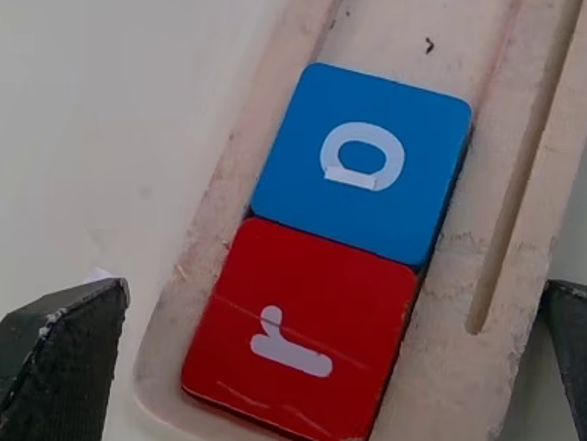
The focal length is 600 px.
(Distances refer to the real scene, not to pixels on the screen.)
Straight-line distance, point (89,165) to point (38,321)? approximately 0.06 meters
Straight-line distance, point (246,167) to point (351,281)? approximately 0.03 meters
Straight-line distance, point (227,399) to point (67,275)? approximately 0.04 meters
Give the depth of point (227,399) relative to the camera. approximately 0.09 meters
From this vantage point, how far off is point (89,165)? approximately 0.12 meters
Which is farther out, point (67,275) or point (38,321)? point (67,275)
